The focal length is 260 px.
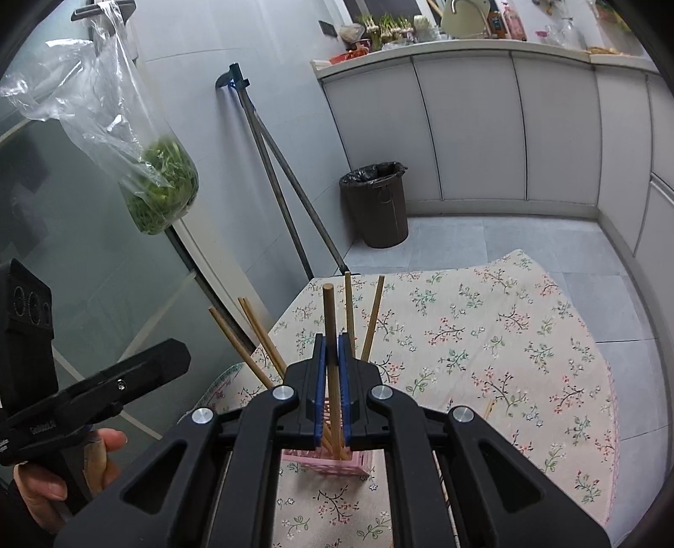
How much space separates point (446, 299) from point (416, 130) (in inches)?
32.50

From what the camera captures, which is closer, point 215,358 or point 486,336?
point 486,336

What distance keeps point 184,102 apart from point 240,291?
45.7 centimetres

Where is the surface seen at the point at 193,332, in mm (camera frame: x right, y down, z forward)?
(-238, 93, 396)

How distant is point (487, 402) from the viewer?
25.8cm

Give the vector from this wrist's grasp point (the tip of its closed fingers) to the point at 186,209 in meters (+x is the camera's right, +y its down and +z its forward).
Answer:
(-0.168, -0.116, 0.127)

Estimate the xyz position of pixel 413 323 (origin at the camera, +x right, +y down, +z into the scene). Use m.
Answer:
(0.128, 0.070, 0.393)

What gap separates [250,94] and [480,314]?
0.782 m

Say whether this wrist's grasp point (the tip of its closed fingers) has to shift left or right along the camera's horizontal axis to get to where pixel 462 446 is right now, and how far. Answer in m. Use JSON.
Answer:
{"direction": "right", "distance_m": 0.032}

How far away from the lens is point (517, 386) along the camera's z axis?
250mm

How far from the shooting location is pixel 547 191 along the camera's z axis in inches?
30.81

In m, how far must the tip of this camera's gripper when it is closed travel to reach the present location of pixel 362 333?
0.294

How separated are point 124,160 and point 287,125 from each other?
0.697m

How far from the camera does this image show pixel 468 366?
0.304 m

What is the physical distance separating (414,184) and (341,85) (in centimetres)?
55.0

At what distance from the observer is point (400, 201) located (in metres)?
0.971

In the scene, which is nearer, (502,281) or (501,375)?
(501,375)

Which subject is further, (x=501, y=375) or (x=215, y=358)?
(x=215, y=358)

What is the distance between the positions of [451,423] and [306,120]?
99.9 centimetres

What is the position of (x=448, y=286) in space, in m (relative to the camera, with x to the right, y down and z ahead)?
(0.200, 0.013, 0.413)

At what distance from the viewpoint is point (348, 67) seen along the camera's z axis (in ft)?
2.594

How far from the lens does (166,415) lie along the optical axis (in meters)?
0.316

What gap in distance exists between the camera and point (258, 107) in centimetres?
61.7

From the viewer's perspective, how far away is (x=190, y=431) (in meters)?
0.054

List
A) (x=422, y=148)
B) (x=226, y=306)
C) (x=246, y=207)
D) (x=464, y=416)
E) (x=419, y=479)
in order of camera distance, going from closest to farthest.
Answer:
(x=419, y=479)
(x=464, y=416)
(x=226, y=306)
(x=246, y=207)
(x=422, y=148)

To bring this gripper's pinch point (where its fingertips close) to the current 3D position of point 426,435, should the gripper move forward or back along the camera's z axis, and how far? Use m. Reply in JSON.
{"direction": "back", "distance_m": 0.073}

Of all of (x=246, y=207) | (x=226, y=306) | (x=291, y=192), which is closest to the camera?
(x=226, y=306)
